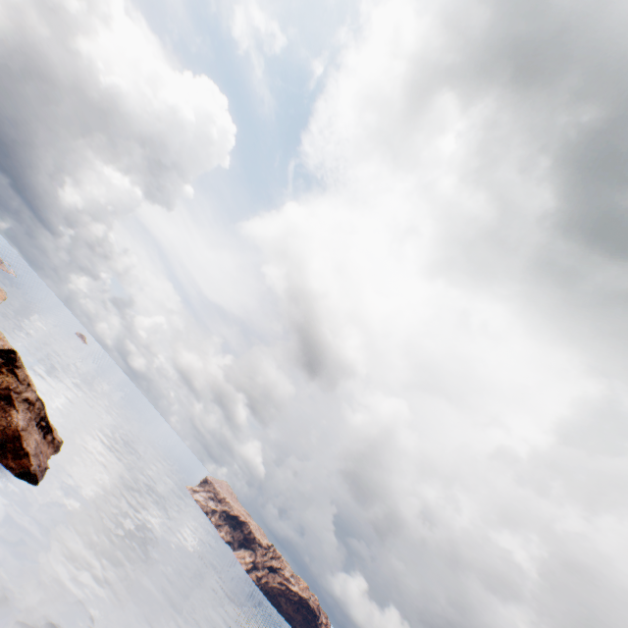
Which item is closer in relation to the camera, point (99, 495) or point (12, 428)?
point (12, 428)

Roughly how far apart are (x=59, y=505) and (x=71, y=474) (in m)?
14.1

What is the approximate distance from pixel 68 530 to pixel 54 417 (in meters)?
40.8

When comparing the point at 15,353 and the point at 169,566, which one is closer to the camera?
the point at 15,353

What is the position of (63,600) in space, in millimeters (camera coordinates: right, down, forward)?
(-30391, 34673, 38062)

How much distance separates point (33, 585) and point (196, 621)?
44.0 m

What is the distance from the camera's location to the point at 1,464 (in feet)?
153

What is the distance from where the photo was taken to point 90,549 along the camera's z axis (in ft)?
166

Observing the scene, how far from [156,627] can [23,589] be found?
2717 centimetres

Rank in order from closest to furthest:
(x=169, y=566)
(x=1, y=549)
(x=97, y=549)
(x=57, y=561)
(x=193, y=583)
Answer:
(x=1, y=549) → (x=57, y=561) → (x=97, y=549) → (x=169, y=566) → (x=193, y=583)

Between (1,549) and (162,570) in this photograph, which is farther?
(162,570)

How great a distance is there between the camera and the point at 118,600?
1863 inches

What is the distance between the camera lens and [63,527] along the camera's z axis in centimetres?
4866

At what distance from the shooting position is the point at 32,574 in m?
36.9

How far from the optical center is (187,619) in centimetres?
6191

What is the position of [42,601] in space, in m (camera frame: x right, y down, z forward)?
(-30.54, 32.31, 35.34)

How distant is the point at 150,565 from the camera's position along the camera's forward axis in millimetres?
65000

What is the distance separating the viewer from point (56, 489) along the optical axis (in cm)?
5512

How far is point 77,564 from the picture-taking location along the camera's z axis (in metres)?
45.0

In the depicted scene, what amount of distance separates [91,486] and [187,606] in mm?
32652

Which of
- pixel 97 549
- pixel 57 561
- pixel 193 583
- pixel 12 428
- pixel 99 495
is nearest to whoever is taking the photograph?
pixel 57 561

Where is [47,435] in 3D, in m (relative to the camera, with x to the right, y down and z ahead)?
(-52.74, 23.99, 62.16)

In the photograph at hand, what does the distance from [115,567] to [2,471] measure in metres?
24.3
